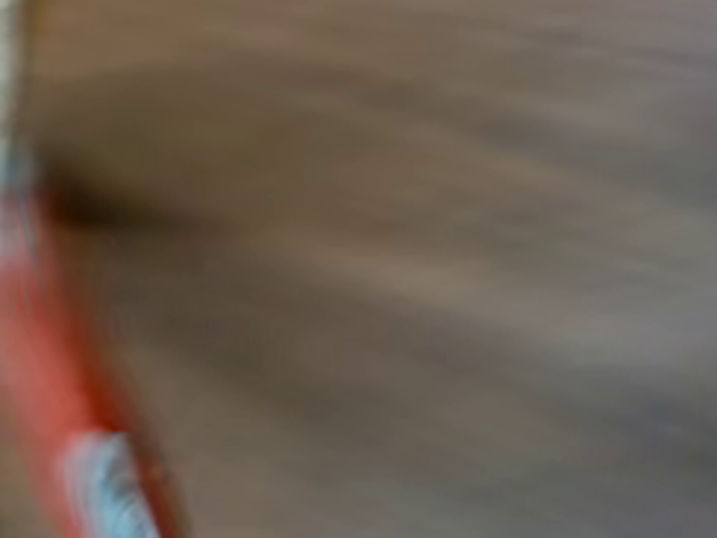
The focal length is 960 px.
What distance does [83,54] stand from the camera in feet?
0.642

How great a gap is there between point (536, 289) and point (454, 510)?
4.2 centimetres

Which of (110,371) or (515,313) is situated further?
(110,371)

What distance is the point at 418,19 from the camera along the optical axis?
0.532 feet

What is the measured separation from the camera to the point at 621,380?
154mm

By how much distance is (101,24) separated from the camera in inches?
7.59

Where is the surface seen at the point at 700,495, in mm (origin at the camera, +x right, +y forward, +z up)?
(50, 151, -34)

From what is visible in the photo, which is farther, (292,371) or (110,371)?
(110,371)

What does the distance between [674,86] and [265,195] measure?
2.81 inches

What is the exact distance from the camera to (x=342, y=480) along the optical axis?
0.588 ft

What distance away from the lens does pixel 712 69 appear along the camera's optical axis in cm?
14.4

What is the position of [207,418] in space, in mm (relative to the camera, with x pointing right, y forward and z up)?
(-31, 192, -31)

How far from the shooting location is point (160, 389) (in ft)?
0.647

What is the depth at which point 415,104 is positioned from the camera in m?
0.164

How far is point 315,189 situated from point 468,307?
0.035 meters

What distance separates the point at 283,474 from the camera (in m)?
0.185

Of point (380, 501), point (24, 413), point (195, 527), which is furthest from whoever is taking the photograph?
point (24, 413)

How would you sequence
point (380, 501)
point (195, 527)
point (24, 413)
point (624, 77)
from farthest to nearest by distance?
point (24, 413), point (195, 527), point (380, 501), point (624, 77)

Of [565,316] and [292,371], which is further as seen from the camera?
[292,371]

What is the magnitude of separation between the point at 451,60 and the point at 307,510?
0.087 metres

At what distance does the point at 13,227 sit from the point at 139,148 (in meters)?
0.043

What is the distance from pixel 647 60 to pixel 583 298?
36mm

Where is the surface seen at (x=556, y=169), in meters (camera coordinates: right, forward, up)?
(0.030, 0.155, 0.015)
